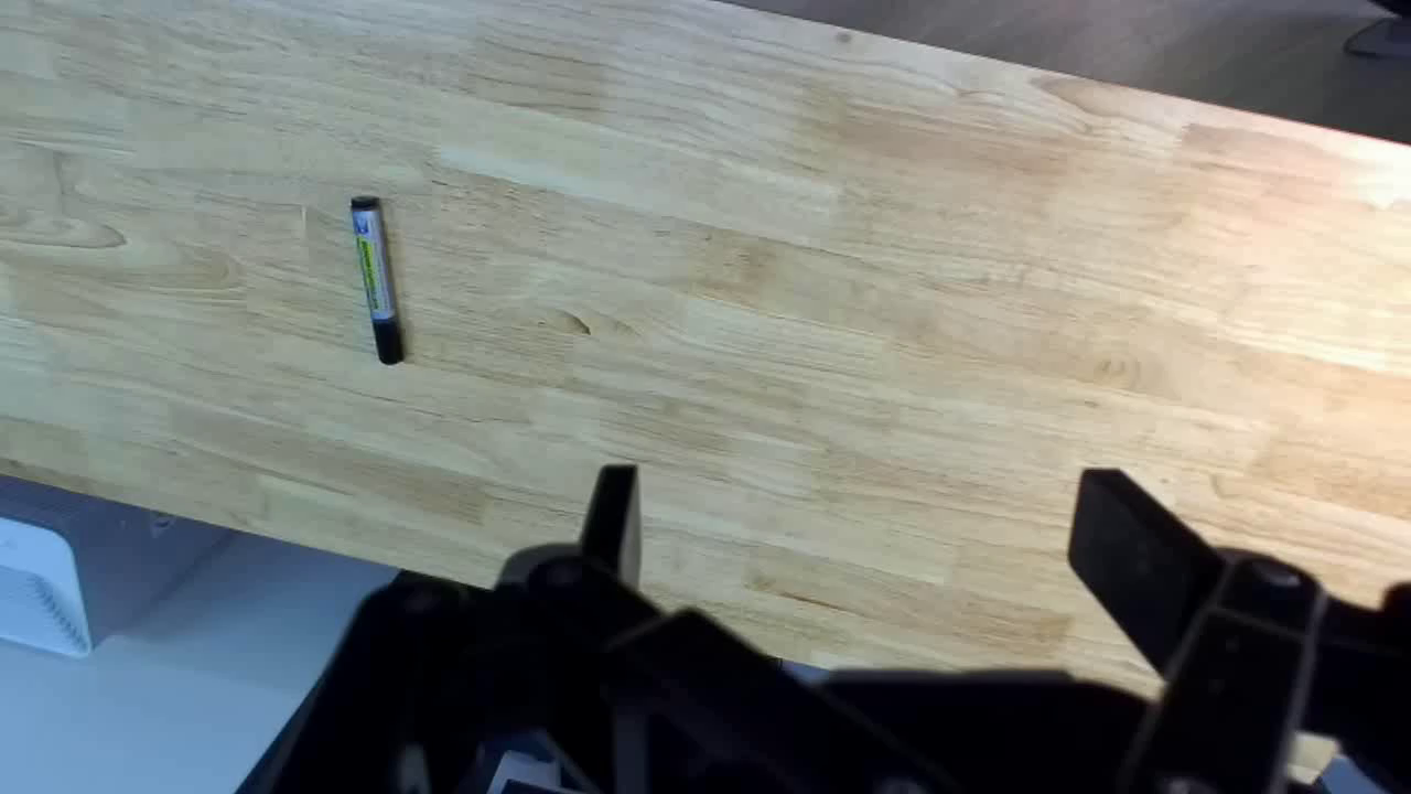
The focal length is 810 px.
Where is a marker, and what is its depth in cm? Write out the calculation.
Location: (376, 279)
Opposite edges: (363, 196), (391, 364)
Size in pixels = sqrt((391 - 363)^2 + (364 - 196)^2) = 170 px
Actual size ≈ 12.9 cm
Distance = focal length * actual size / size in pixels = 810 * 12.9 / 170 = 61.5 cm
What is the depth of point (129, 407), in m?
0.703
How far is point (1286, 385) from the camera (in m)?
0.561
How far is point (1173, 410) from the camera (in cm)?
58.0
